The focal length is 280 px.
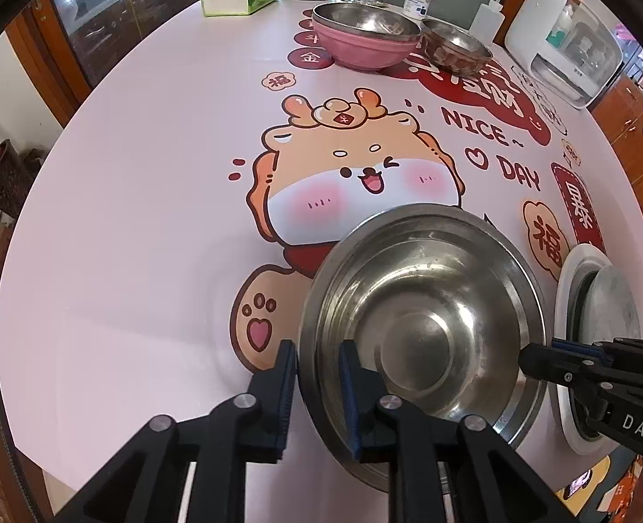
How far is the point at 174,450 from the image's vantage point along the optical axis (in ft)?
0.186

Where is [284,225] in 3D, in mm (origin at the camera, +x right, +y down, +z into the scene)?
(-25, -24, 184)

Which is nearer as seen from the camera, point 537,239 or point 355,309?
point 355,309

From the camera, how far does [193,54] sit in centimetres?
26.4

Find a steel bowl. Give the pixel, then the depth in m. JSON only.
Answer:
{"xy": [423, 289], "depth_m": 0.169}

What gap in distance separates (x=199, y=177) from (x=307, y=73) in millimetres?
172

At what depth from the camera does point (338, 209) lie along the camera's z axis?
0.631 feet

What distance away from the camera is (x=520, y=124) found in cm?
28.5

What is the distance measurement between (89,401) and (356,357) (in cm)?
18.6

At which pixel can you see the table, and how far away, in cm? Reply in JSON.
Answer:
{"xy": [133, 198], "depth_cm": 18.0}

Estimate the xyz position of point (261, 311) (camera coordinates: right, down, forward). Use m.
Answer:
(-0.036, 0.030, 0.162)

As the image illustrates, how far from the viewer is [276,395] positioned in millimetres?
84

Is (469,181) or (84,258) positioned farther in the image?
(469,181)

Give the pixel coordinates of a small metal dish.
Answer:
(455, 50)

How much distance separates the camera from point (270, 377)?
94 mm

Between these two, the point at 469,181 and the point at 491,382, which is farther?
the point at 469,181

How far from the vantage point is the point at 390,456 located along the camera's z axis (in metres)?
0.064

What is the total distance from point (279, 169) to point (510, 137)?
0.292 metres

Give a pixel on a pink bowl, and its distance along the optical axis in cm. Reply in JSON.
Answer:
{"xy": [360, 50], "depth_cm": 22.3}

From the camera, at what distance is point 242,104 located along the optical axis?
226mm
